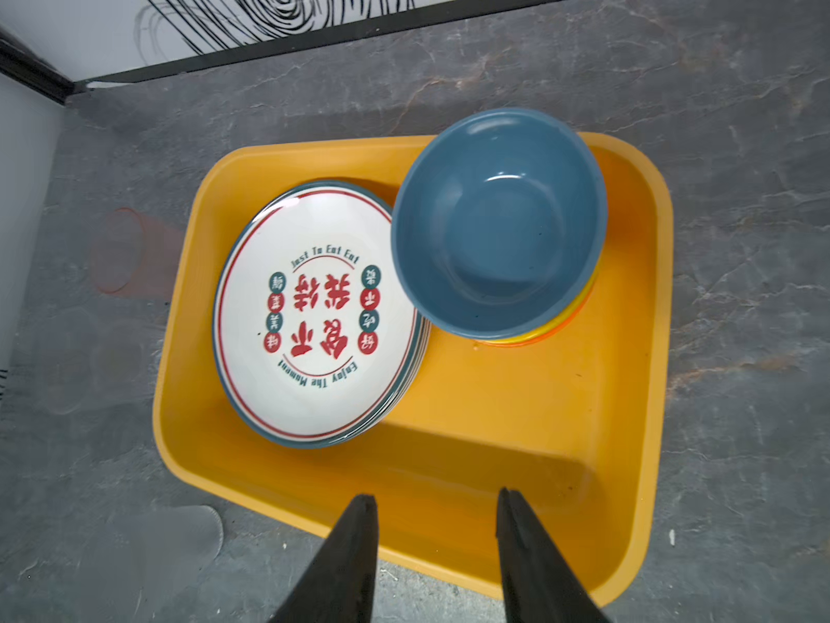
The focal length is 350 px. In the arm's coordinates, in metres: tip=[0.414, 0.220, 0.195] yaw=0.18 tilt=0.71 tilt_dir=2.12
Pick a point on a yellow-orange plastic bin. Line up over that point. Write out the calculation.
Yellow-orange plastic bin: pixel (541, 418)
Where the gripper would land: (502, 426)
Error right in the picture ≈ 0.028 m
Error up in the picture ≈ 0.006 m
Picture right, in the arm's axes = (cos(yaw), sin(yaw)) = (cos(0.18), sin(0.18)) = (0.984, 0.179)
Picture up, in the arm's axes = (-sin(yaw), cos(yaw)) = (-0.179, 0.984)
Move = error right · picture right + error up · picture up = 0.028 · (0.984, 0.179) + 0.006 · (-0.179, 0.984) = (0.026, 0.011) m
New position = tip + move = (0.414, 0.220) + (0.026, 0.011) = (0.440, 0.231) m
Distance to move = √(0.026² + 0.011²) = 0.028 m
Lined up already (within 0.02 m)? 0.028 ≥ 0.02, so no
